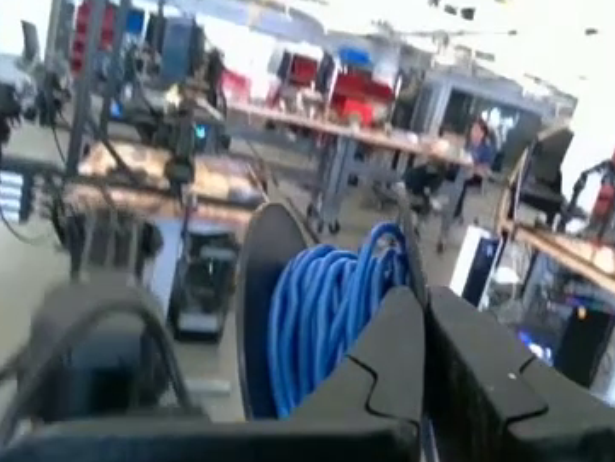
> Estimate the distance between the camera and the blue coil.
Depth: 0.12 meters.
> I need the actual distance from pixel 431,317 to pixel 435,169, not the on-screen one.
Straight line: 4.65 meters.
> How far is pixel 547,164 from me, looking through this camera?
Roughly 4.01 meters.
